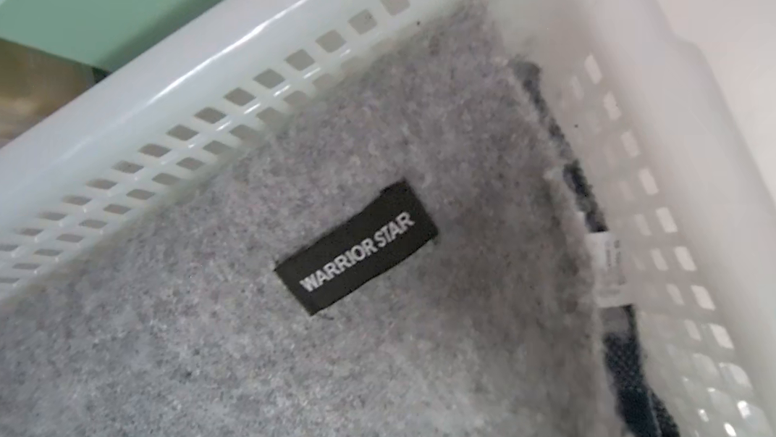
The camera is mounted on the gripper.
Query: The black label at pixel 391,228 width in millimeters?
Result: 17 mm.
Query: What distance is the black label at pixel 391,228 from the camera at in millimeters?
Result: 141 mm.
Query: how long the black label at pixel 391,228 in real life
Give it in millimeters.
Result: 47 mm.
